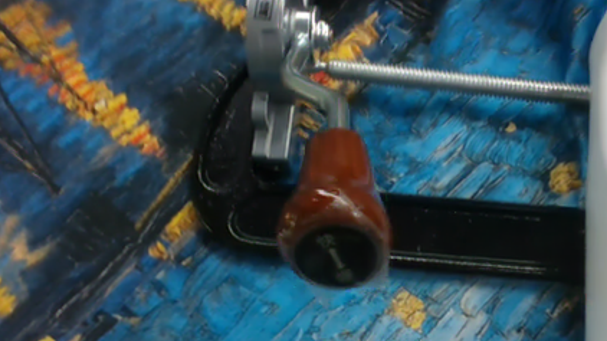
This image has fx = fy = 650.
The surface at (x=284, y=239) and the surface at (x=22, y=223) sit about 10.3in from each other.
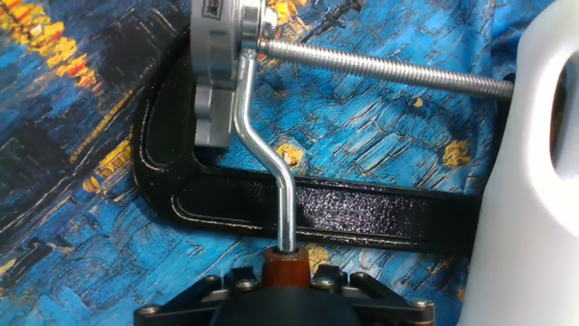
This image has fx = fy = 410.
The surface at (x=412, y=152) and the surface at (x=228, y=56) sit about 6.3in from each other.
